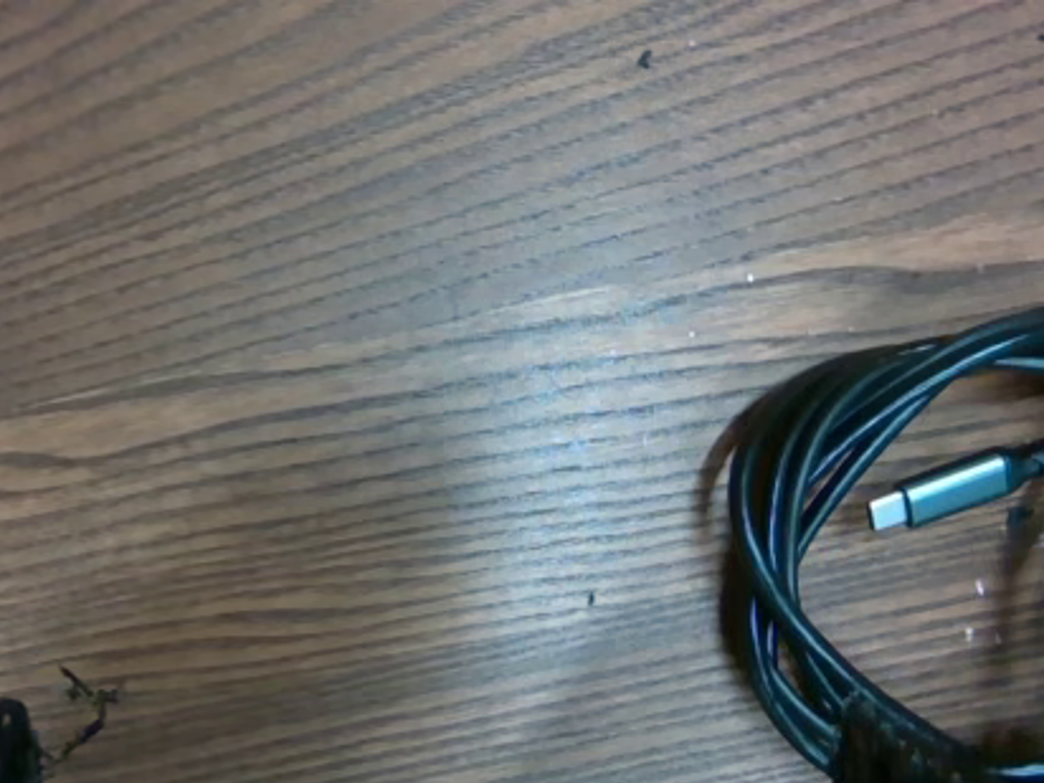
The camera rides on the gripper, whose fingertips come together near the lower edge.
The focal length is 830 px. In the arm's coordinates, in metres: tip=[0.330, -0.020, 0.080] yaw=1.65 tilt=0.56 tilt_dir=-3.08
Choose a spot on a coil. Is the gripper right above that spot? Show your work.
Coil: pixel (1004, 558)
Going straight down, the gripper lands at: (436, 648)
Error right in the picture ~ 0.131 m
Error up in the picture ~ 0.021 m
Picture right, in the arm's axes = (cos(yaw), sin(yaw)) = (cos(1.65), sin(1.65)) = (-0.079, 0.997)
Picture up, in the arm's axes = (-sin(yaw), cos(yaw)) = (-0.997, -0.079)
Move = error right * picture right + error up * picture up = 0.131 * (-0.079, 0.997) + 0.021 * (-0.997, -0.079) = (-0.031, 0.129) m
Goal = tip + move = (0.330, -0.020) + (-0.031, 0.129) = (0.299, 0.109) m
Distance to move = sqrt((-0.031)**2 + 0.129**2) = 0.133 m
Lined up (within 0.02 m)? 0.133 >= 0.02, so no
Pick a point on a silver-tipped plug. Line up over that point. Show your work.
Silver-tipped plug: pixel (938, 495)
Going straight down, the gripper lands at: (436, 648)
Error right in the picture ~ 0.105 m
Error up in the picture ~ 0.034 m
Picture right, in the arm's axes = (cos(yaw), sin(yaw)) = (cos(1.65), sin(1.65)) = (-0.079, 0.997)
Picture up, in the arm's axes = (-sin(yaw), cos(yaw)) = (-0.997, -0.079)
Move = error right * picture right + error up * picture up = 0.105 * (-0.079, 0.997) + 0.034 * (-0.997, -0.079) = (-0.042, 0.102) m
Goal = tip + move = (0.330, -0.020) + (-0.042, 0.102) = (0.288, 0.082) m
Distance to move = sqrt((-0.042)**2 + 0.102**2) = 0.110 m
Lined up to begin with (within 0.02 m)? 0.110 >= 0.02, so no
